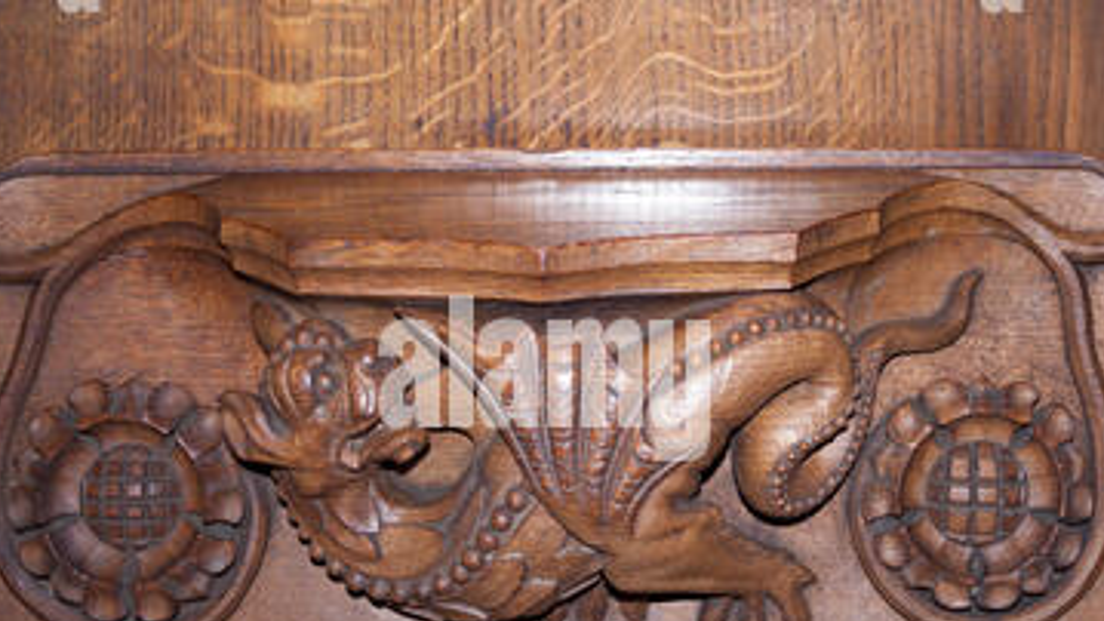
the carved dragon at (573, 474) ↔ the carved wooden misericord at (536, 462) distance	19 mm
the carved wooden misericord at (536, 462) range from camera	1048 mm
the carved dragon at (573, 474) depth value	1047 mm
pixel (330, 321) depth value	1066 mm
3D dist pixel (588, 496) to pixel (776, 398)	103 mm
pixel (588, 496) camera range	1047 mm
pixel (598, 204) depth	1101 mm
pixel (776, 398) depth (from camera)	1058 mm
